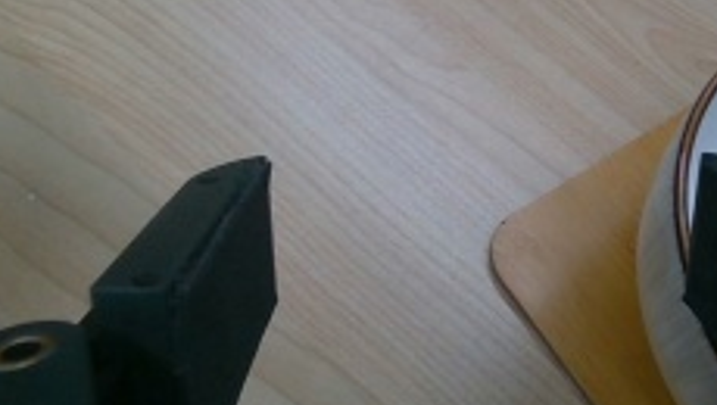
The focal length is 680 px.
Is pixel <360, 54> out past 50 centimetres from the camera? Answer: No
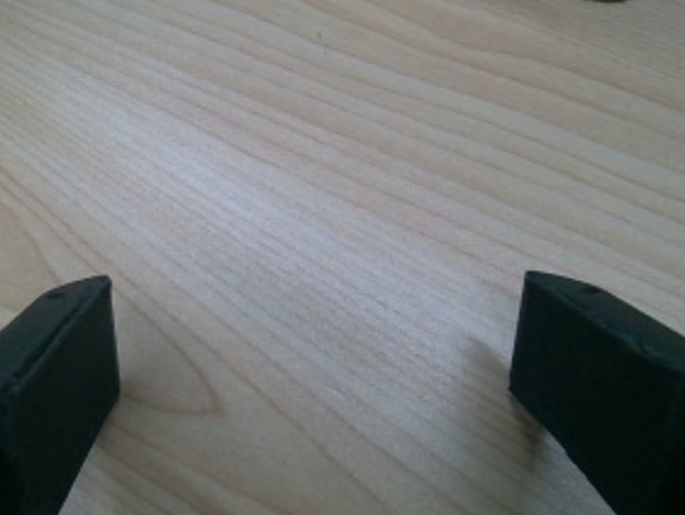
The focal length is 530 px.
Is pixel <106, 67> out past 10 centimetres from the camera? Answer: Yes
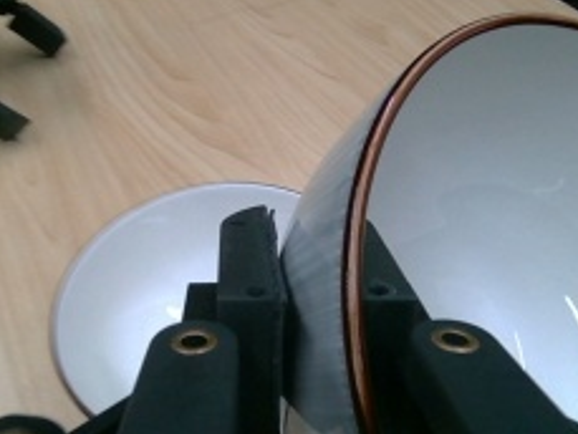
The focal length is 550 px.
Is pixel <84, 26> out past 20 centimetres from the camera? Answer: Yes
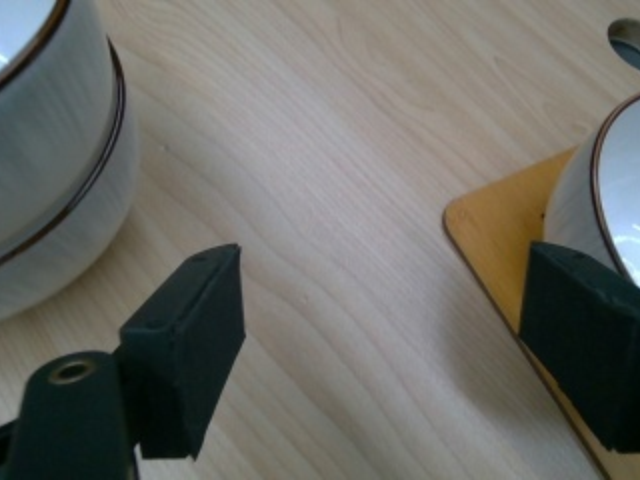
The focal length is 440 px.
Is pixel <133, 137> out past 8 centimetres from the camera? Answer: Yes
